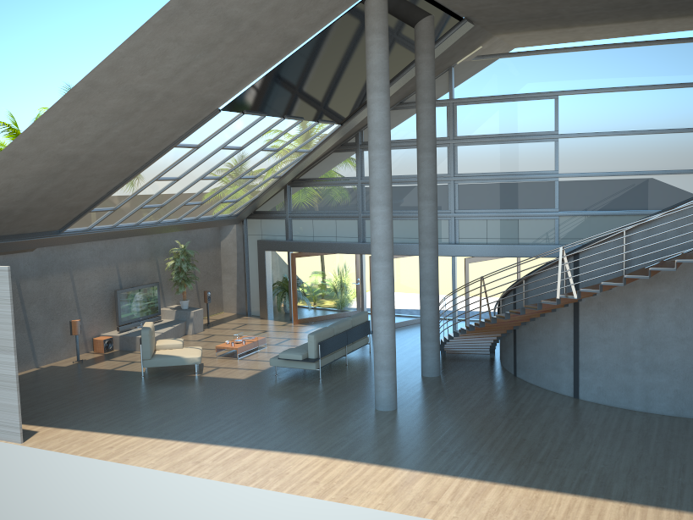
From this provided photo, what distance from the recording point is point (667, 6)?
48.7 ft

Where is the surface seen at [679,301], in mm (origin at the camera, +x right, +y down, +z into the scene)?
(5213, 642, 11797)

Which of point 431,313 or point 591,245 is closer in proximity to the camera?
point 591,245

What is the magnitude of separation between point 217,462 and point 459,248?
30.7 feet

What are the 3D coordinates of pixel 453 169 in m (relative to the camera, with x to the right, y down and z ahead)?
(2.59, -2.19, 18.22)

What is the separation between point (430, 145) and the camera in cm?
1433

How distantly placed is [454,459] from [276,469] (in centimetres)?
248

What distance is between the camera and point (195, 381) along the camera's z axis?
1496 centimetres

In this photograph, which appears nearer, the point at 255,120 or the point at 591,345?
the point at 591,345

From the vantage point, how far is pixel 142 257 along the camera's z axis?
1954 cm

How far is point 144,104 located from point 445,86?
858 cm

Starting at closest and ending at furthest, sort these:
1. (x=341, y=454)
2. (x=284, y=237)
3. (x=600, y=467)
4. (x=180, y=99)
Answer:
(x=600, y=467)
(x=341, y=454)
(x=180, y=99)
(x=284, y=237)

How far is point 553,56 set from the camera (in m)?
17.1

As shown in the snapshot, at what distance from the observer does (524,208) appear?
58.0 ft

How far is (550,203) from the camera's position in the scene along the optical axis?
688 inches

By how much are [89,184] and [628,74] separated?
11.7 metres

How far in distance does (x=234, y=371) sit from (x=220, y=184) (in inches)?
183

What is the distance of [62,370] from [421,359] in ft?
25.4

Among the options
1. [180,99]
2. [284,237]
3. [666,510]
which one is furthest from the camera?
[284,237]

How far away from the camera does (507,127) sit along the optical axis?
57.8 ft

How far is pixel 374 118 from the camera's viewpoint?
12.2 m

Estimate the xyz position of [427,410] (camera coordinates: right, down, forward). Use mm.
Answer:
(1370, 2534, 12693)

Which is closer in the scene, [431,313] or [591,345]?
[591,345]
